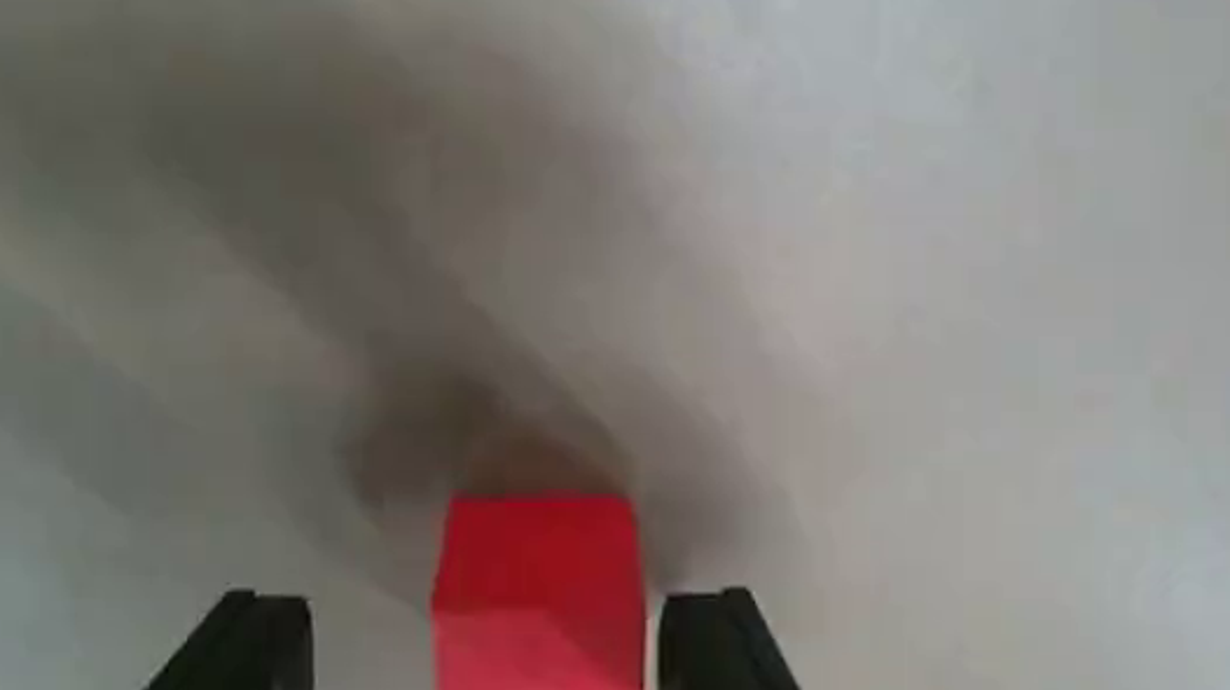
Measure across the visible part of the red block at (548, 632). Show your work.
Physical span: about 3.3 cm
Endpoints: (433, 632), (644, 632)
Apparent span = 644 - 433 = 211 px
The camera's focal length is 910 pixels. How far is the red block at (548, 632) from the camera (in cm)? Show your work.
Distance from the camera = focal length * physical span / apparent span = 910 * 3.3 / 211 = 14.2 cm
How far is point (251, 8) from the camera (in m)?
0.142
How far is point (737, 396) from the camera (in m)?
0.167
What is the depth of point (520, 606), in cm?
14.2
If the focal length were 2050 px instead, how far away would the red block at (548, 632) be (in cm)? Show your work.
Distance from the camera = focal length * physical span / apparent span = 2050 * 3.3 / 211 = 32.1 cm
